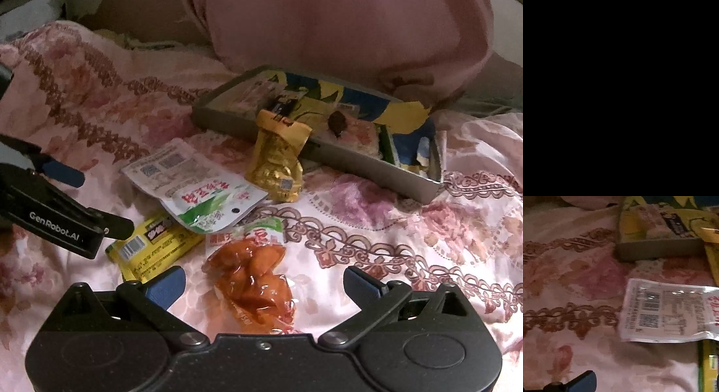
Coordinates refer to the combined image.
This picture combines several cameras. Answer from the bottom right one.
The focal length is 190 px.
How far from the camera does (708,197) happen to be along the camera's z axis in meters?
0.417

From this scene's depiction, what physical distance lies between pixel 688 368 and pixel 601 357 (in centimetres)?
8.8

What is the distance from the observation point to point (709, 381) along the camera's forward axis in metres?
0.143

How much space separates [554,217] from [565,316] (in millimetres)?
340

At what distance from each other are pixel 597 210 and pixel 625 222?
0.132 meters

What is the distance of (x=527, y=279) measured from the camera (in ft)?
0.997

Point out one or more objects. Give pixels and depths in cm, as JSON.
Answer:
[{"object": "floral pink bedspread", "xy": [535, 292], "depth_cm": 27.9}, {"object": "shallow grey tray", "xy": [662, 252], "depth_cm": 28.2}, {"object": "white-and-green packet", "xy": [687, 315], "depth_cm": 19.4}, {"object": "yellow bar wrapper", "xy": [709, 378], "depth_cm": 14.5}]

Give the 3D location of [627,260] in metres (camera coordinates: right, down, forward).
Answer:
(0.009, -0.052, 0.293)

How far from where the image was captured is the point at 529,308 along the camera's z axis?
0.856ft

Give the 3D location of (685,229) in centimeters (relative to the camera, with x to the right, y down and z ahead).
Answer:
(11.3, -12.3, 32.4)

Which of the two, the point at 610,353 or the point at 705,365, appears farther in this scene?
the point at 610,353

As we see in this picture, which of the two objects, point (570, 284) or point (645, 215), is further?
point (645, 215)

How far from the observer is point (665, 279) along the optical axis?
259mm

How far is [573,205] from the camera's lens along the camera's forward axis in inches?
18.99

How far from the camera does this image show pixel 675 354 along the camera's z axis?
17.3 centimetres

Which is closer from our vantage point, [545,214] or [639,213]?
[639,213]

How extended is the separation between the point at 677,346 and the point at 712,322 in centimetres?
4.6

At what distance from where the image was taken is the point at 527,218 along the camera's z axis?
18.96 inches
